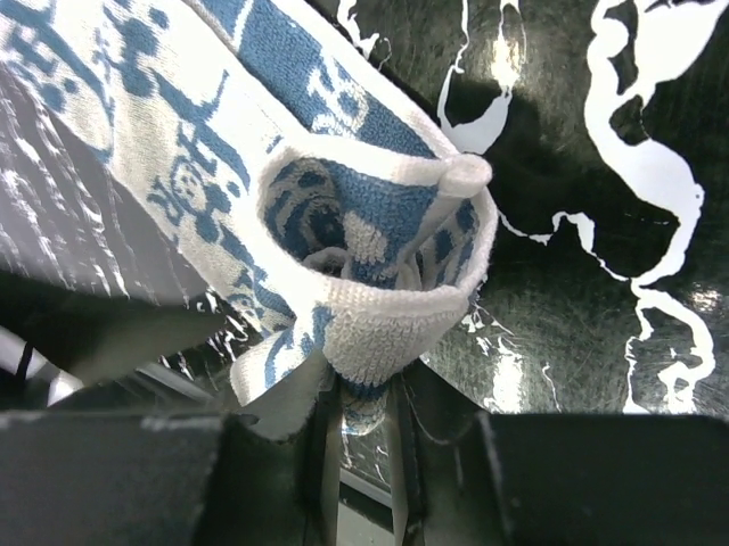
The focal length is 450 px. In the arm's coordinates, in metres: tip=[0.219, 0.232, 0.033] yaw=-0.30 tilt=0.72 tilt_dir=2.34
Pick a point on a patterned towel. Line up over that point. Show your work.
Patterned towel: pixel (221, 127)
Going straight down, the gripper lands at: (403, 303)
Error right in the picture: about -0.078 m
Error up in the picture: about 0.055 m
Picture right, in the arm's axes = (cos(yaw), sin(yaw)) = (cos(-0.30), sin(-0.30)) = (0.955, -0.296)
Picture up, in the arm's axes = (-sin(yaw), cos(yaw)) = (0.296, 0.955)
Move = error right * picture right + error up * picture up = -0.078 * (0.955, -0.296) + 0.055 * (0.296, 0.955) = (-0.058, 0.076) m
Goal = tip + move = (0.219, 0.232) + (-0.058, 0.076) = (0.161, 0.308) m
Distance to move = sqrt((-0.058)^2 + 0.076^2) = 0.096 m
Lined up to begin with (within 0.02 m)? 0.096 >= 0.02, so no
